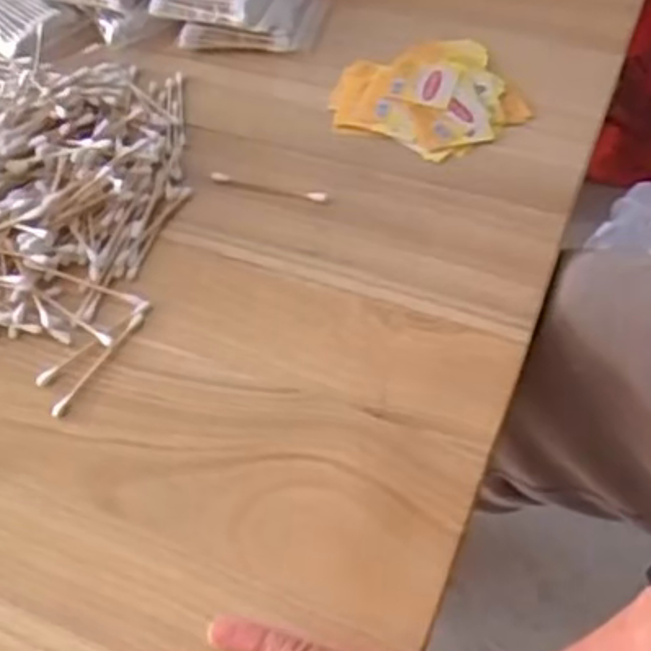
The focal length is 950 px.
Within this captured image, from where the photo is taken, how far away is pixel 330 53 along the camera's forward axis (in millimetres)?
625

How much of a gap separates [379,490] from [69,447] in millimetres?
151

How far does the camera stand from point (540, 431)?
0.524m

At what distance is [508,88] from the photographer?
0.595 m

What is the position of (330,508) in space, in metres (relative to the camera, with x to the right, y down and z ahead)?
(0.002, 0.083, 0.433)

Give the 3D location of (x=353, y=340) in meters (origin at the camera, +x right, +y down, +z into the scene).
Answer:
(0.014, 0.007, 0.486)

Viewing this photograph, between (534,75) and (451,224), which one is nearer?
(451,224)

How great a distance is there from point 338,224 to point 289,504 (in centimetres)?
17.5

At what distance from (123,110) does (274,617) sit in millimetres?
342

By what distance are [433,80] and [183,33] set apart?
173 mm

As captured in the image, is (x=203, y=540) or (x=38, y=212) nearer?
(x=203, y=540)

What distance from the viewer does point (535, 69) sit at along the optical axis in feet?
2.013

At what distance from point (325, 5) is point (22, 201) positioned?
26.5cm

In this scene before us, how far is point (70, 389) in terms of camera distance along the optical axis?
1.566 ft

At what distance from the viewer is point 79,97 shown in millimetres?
582

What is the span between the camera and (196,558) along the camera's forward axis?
0.420 m

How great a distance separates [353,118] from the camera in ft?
1.920

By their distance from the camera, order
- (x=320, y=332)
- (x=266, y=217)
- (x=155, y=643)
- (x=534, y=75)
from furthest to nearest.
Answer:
(x=534, y=75) → (x=266, y=217) → (x=320, y=332) → (x=155, y=643)

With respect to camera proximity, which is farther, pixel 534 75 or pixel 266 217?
pixel 534 75

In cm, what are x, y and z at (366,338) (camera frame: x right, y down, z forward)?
(2.1, 0.6, 48.6)

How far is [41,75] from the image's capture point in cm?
61.0

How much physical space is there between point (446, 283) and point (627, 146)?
0.787 m

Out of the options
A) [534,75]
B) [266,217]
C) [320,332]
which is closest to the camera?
[320,332]
